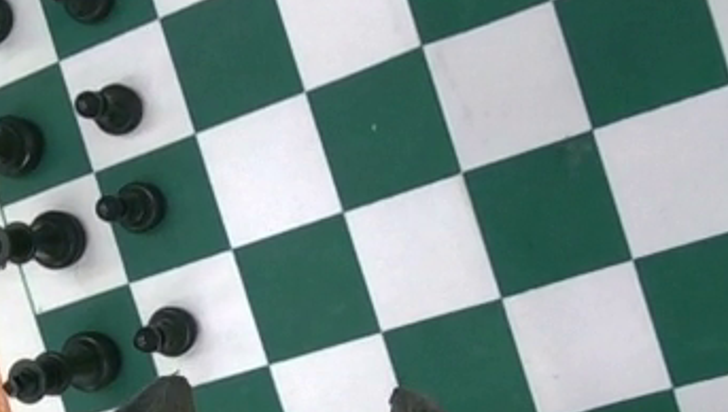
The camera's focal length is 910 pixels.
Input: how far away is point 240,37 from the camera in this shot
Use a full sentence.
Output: Relative to the camera, point 240,37 sits at a depth of 277 millimeters.
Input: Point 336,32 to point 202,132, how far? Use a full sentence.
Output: The Euclidean distance from point 336,32 to point 202,132 measures 51 millimeters.
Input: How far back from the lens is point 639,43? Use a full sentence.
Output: The picture puts point 639,43 at a depth of 251 millimeters.
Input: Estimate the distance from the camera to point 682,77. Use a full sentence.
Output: Point 682,77 has a depth from the camera of 249 millimeters.
